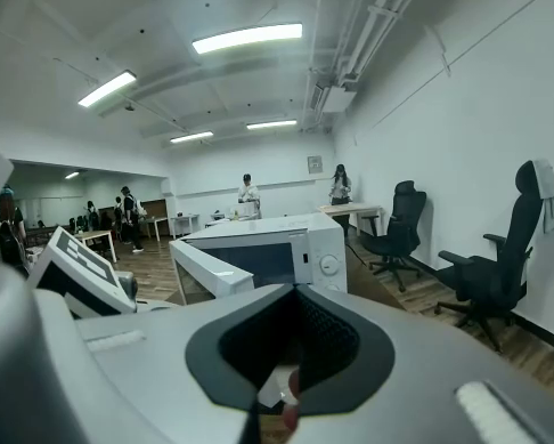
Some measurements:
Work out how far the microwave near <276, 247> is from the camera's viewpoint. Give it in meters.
roughly 0.429 m
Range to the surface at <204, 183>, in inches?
roughly 211.3 in
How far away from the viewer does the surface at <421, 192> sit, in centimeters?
roughly 149.9 cm
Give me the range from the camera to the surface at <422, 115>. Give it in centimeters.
roughly 129.5 cm
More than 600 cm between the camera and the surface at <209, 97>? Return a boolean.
false
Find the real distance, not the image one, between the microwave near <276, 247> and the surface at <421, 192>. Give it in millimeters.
roughly 1942 mm
